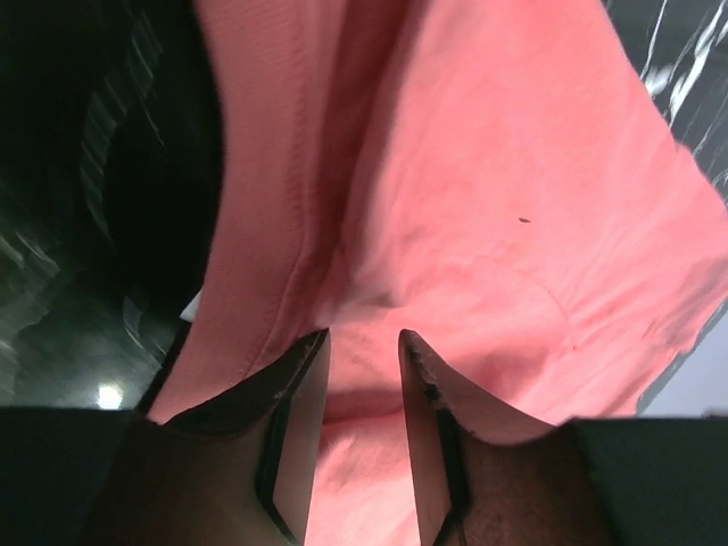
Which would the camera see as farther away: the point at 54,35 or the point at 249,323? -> the point at 249,323
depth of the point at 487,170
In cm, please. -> roughly 15.4 centimeters
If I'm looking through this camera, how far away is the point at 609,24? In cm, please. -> roughly 14.6 centimeters
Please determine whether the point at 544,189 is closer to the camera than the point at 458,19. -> no
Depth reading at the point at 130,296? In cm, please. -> roughly 10.7 centimeters
